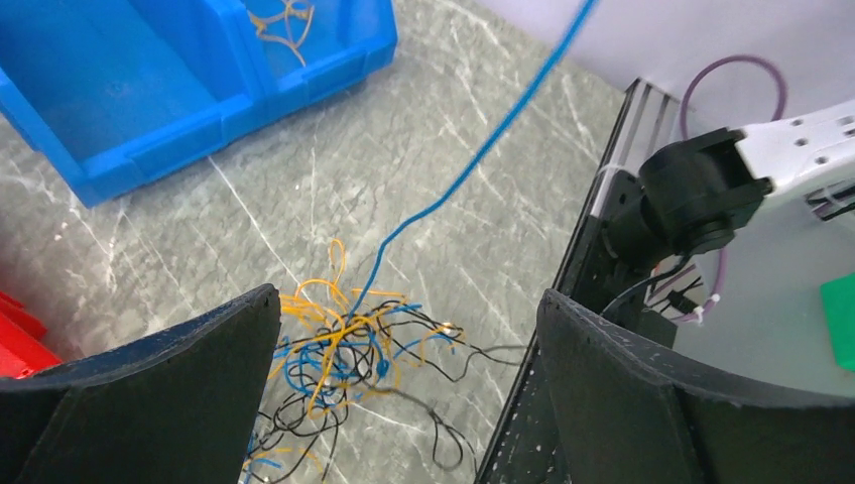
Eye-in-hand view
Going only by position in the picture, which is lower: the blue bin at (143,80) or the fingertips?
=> The fingertips
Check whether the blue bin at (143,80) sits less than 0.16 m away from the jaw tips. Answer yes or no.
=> No
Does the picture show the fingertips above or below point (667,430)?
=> Above
